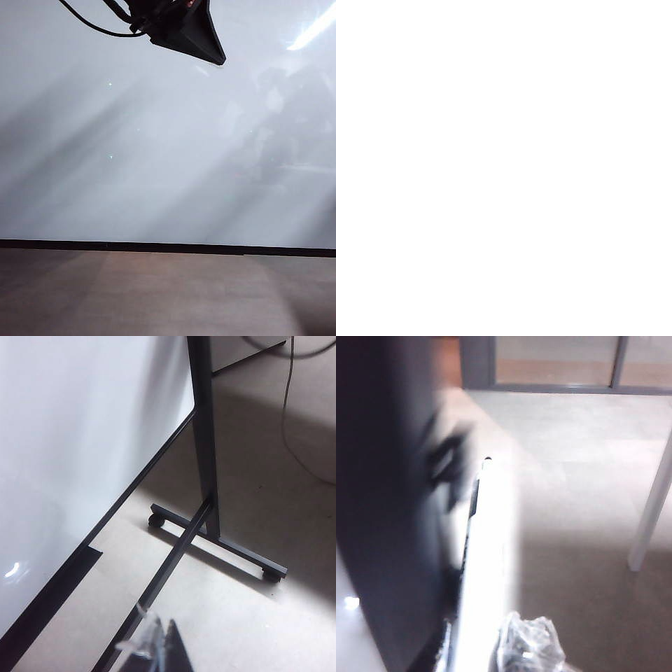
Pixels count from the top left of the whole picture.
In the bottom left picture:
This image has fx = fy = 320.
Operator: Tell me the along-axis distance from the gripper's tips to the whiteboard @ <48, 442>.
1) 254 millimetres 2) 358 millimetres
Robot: 1) 254 millimetres
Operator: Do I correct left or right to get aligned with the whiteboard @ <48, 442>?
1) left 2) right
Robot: 1) left
